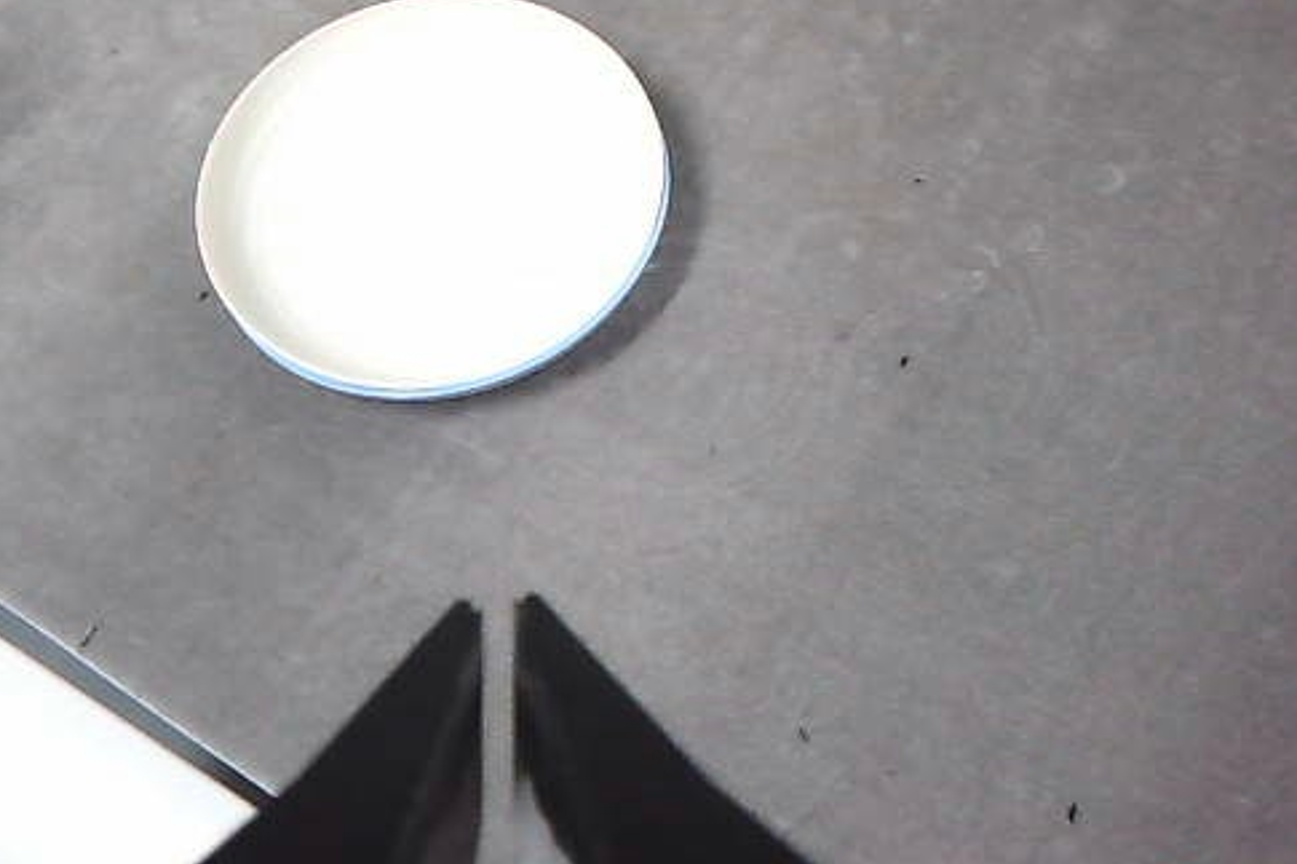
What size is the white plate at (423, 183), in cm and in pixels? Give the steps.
True span ~ 20.0 cm
Edge pixels: (222, 301), (643, 91)
Apparent span = sqrt((643 - 222)**2 + (301 - 91)**2) = 470 px
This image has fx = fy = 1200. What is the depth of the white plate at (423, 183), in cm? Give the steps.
Depth = focal length * true span / apparent span = 1200 * 20.0 / 470 = 51.1 cm
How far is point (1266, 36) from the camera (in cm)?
50.5
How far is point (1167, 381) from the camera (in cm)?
43.6
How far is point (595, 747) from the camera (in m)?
0.090
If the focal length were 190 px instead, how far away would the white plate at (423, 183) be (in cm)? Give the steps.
Depth = focal length * true span / apparent span = 190 * 20.0 / 470 = 8.1 cm
